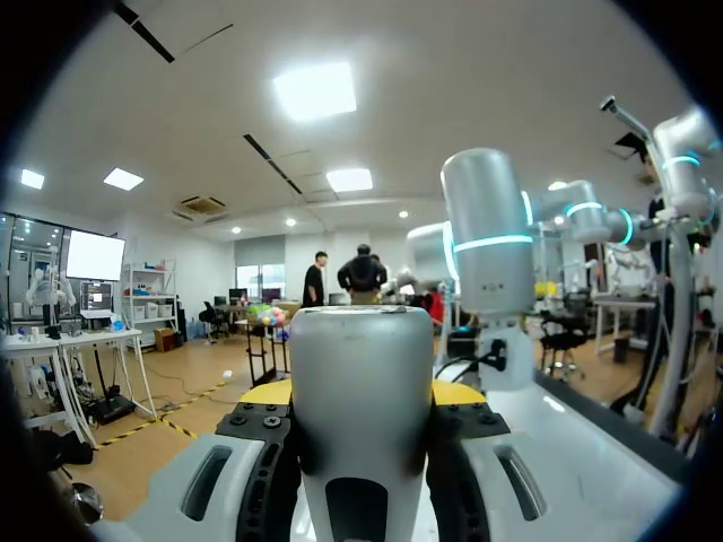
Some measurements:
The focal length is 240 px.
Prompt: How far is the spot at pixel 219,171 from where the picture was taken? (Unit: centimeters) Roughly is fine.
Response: About 244 centimeters.

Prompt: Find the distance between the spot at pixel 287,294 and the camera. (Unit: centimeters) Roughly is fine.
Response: About 507 centimeters.

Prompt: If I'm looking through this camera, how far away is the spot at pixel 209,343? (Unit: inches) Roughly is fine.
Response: About 155 inches.

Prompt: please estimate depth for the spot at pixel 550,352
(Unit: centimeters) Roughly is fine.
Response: About 240 centimeters.

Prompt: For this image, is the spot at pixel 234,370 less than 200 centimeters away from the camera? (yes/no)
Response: No.

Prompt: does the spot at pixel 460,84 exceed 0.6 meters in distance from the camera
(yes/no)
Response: Yes.

